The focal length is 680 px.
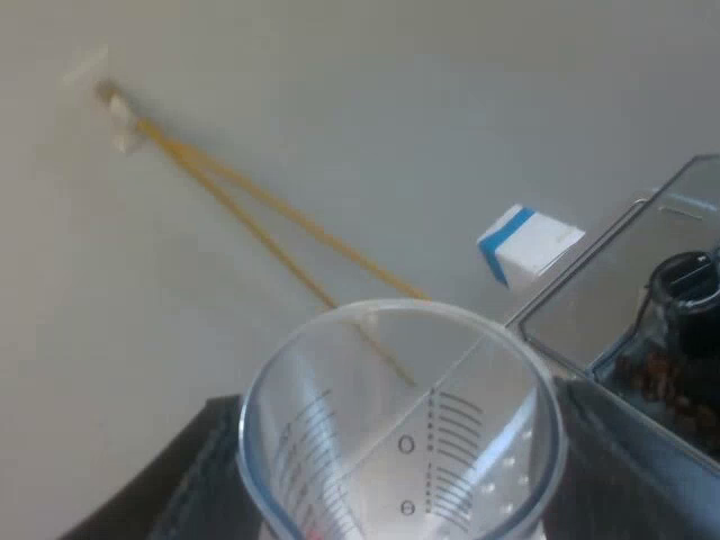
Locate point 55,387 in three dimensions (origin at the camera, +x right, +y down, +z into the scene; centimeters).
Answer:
(-41.9, 13.4, 92.0)

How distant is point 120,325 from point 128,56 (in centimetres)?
35.2

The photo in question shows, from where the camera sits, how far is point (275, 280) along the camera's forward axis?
1.016 meters

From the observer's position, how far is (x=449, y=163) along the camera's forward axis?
1.003 m

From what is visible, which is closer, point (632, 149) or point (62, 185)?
point (62, 185)

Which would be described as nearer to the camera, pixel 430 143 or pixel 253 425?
pixel 253 425

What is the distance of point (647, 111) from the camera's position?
3.448 feet

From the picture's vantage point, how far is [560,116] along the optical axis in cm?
100.7

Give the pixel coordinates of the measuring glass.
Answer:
(405, 428)

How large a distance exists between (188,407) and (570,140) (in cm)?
69.5

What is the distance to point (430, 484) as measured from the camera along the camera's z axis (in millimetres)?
144

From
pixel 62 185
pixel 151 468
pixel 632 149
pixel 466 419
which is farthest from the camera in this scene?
pixel 632 149

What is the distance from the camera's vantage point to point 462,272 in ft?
3.252

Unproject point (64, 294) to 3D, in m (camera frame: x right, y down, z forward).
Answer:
(-0.393, 0.009, 0.889)

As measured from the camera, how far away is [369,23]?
3.037 ft

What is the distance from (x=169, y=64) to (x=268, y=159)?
0.180 metres

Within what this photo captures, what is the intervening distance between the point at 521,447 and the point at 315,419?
0.038 metres

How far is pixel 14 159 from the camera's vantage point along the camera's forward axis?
79.9cm
